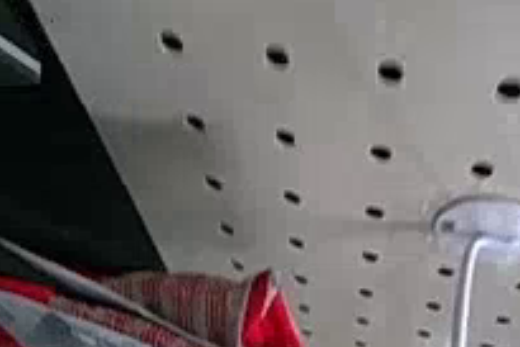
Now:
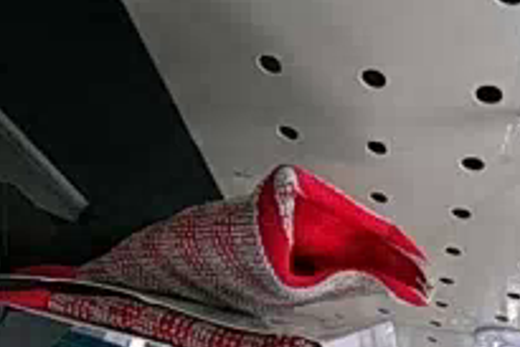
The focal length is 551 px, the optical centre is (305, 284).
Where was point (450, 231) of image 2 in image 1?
[358, 306]
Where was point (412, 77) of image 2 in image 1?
[320, 199]
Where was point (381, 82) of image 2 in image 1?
[297, 201]
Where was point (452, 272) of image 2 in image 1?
[365, 337]
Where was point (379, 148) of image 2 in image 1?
[297, 244]
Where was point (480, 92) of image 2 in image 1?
[368, 211]
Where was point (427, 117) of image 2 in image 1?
[332, 225]
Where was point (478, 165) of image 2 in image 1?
[373, 259]
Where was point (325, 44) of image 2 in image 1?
[255, 174]
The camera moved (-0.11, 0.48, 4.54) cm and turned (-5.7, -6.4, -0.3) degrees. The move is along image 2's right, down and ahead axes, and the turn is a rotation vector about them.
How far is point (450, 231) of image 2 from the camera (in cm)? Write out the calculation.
Same point in image 1: (358, 306)
Lens distortion: small
Corrected for the turn = (358, 306) rotated by (5.7, 6.4, 0.3) degrees = (421, 251)
Disparity in x = 421 - 450 = -29 px
Pixels from centre = 421 - 305 = 116 px
Depth = (focal length × move right - pixels from centre × move ahead) / disparity = (551 × (-0.11) - 116 × 4.54) / (-29) = (-60.61 - 526.64) / (-29) = -587.25 / (-29) = 20.2 cm
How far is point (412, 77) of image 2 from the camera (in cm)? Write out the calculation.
Same point in image 1: (320, 199)
Lens distortion: small
Corrected for the turn = (320, 199) rotated by (5.7, 6.4, 0.3) degrees = (384, 141)
Disparity in y = 141 - 77 = 64 px
Pixels from centre = 141 - 284 = -143 px
Depth = (focal length × move down - pixels from centre × move ahead) / disparity = (551 × 0.48 - (-143) × 4.54) / 64 = (264.48 - (-649.22)) / 64 = 913.7 / 64 = 14.3 cm
